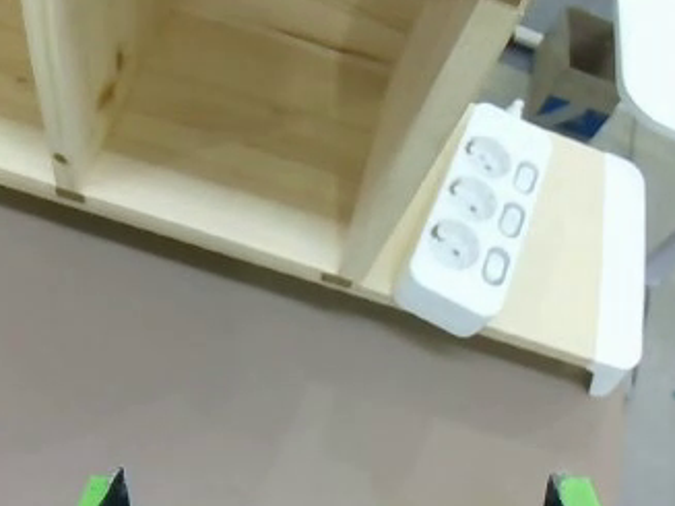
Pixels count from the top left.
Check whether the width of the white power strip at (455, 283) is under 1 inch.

No

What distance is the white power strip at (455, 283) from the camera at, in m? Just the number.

0.483

